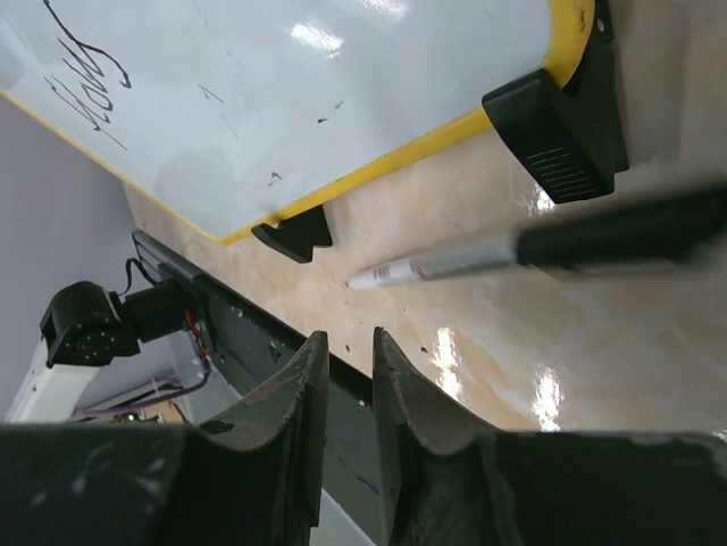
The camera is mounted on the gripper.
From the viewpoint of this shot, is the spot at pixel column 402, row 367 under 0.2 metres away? Yep
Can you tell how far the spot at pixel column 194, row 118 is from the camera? 0.172 metres
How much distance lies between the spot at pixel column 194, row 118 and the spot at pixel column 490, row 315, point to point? 0.135 metres
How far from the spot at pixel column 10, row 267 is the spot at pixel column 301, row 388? 0.807 metres
